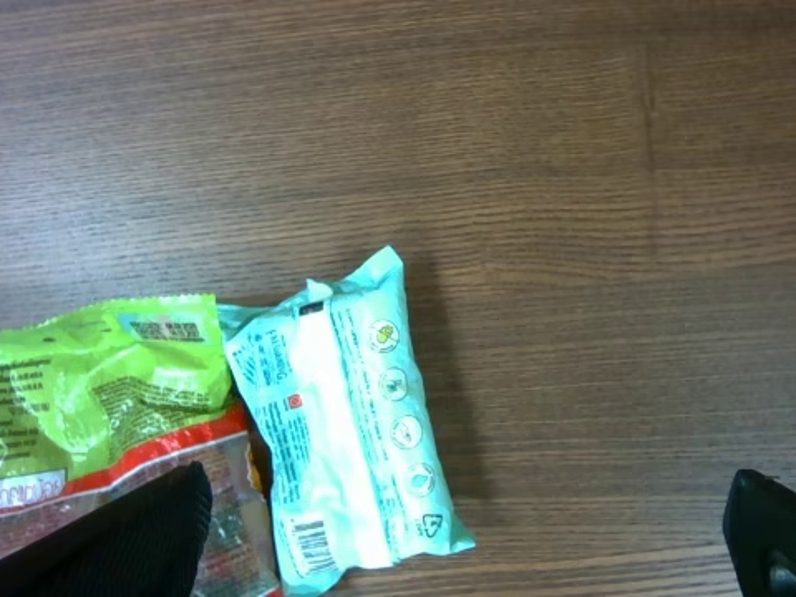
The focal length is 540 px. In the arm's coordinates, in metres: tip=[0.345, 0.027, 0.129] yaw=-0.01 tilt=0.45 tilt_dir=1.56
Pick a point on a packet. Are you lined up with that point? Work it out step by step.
Packet: pixel (319, 354)
Where the gripper would land: (468, 385)
Gap right in the picture: about -0.057 m
Gap up in the picture: about 0.015 m
Picture right, in the arm's axes = (cos(yaw), sin(yaw)) = (cos(-0.01), sin(-0.01)) = (1.000, -0.010)
Picture up, in the arm's axes = (-sin(yaw), cos(yaw)) = (0.010, 1.000)
Move = gap right * picture right + gap up * picture up = -0.057 * (1.000, -0.010) + 0.015 * (0.010, 1.000) = (-0.057, 0.016) m
Goal = tip + move = (0.345, 0.027) + (-0.057, 0.016) = (0.288, 0.043) m
Distance to move = sqrt((-0.057)^2 + 0.016^2) = 0.059 m
Lined up (within 0.02 m)? 0.059 >= 0.02, so no
